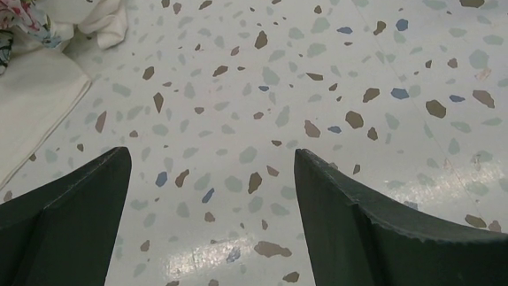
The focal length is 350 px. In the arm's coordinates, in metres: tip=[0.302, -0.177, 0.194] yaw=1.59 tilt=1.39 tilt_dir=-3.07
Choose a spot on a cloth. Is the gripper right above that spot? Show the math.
Cloth: pixel (15, 14)
Where the gripper would land: (277, 231)
Gap right in the image ≈ -0.248 m
Gap up in the image ≈ 0.214 m
Image right, in the arm's axes = (cos(yaw), sin(yaw)) = (cos(1.59), sin(1.59)) = (-0.019, 1.000)
Image up, in the arm's axes = (-sin(yaw), cos(yaw)) = (-1.000, -0.019)
Move = gap right · image right + gap up · image up = -0.248 · (-0.019, 1.000) + 0.214 · (-1.000, -0.019) = (-0.209, -0.252) m
New position = tip + move = (0.302, -0.177) + (-0.209, -0.252) = (0.093, -0.429) m
Length of the move = √((-0.209)² + (-0.252)²) = 0.327 m
Lined up (within 0.02 m)? 0.327 ≥ 0.02, so no
